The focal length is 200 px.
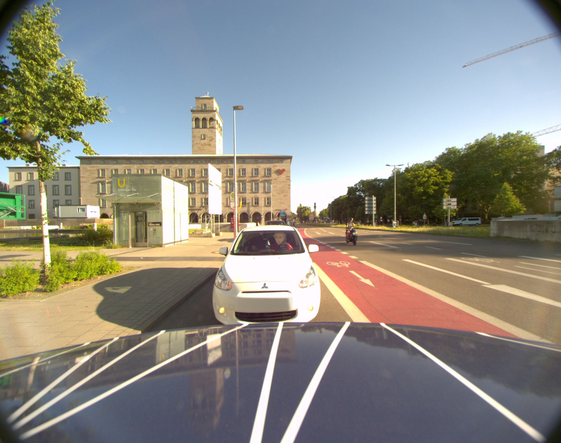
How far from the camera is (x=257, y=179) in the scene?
182 ft

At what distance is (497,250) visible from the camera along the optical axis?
30.4 feet

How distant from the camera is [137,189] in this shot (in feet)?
36.9

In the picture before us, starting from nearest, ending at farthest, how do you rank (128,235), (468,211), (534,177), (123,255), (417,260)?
1. (417,260)
2. (123,255)
3. (128,235)
4. (534,177)
5. (468,211)

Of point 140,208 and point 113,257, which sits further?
point 140,208

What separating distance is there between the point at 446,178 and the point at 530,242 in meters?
56.1

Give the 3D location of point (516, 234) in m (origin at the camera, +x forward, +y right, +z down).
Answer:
(11.14, 13.32, 0.59)

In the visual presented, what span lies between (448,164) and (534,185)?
62.6ft

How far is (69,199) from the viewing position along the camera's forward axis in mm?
58334

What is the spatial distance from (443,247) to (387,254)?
4.02 m

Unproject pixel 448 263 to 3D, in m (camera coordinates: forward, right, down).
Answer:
(7.04, 5.97, 1.42)

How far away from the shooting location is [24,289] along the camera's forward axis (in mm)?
4034

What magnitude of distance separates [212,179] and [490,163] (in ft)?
244

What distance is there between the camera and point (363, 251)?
397 inches

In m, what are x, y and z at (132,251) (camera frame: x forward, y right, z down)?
(11.05, -8.38, 1.54)

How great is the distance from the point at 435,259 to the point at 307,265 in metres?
7.32

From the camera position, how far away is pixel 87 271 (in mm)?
5077

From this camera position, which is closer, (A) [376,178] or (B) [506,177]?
(B) [506,177]

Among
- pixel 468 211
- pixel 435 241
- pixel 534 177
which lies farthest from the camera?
pixel 468 211

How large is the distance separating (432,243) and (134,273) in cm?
1532

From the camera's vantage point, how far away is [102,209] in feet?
181

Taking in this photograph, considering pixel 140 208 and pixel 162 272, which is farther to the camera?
pixel 140 208

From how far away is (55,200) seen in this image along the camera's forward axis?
191 ft
